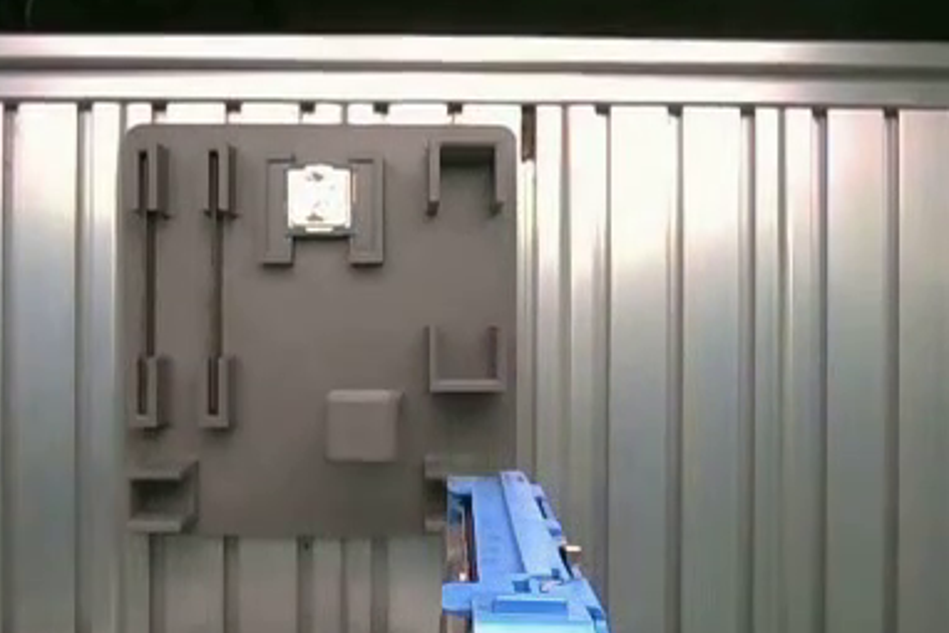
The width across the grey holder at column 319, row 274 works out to 20.4 centimeters.
